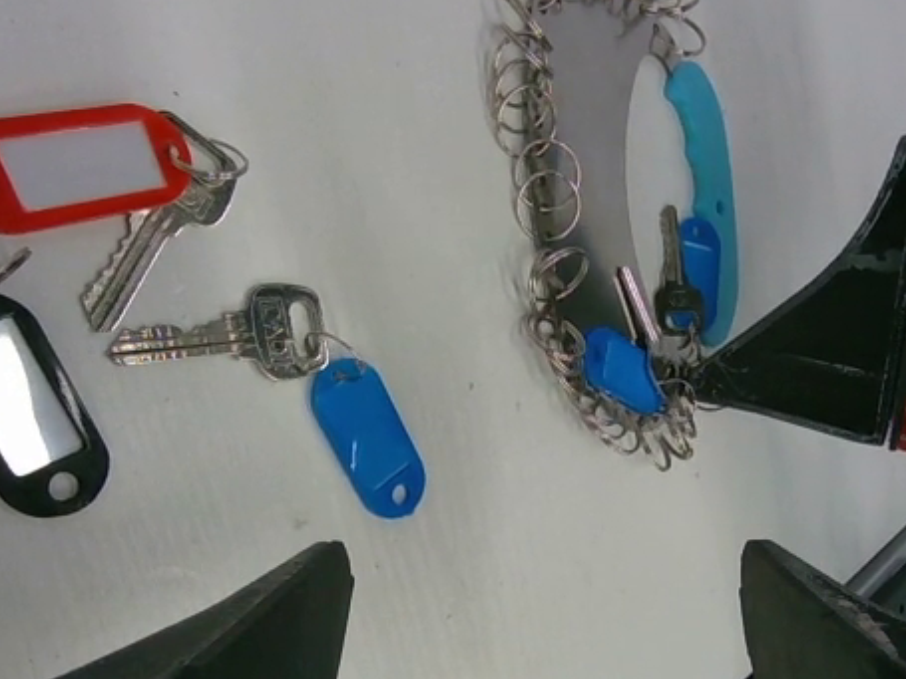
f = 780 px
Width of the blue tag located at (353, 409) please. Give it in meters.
0.02 metres

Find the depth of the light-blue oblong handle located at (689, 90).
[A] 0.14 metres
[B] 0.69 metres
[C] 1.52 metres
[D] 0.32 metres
D

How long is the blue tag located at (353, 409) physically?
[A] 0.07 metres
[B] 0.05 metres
B

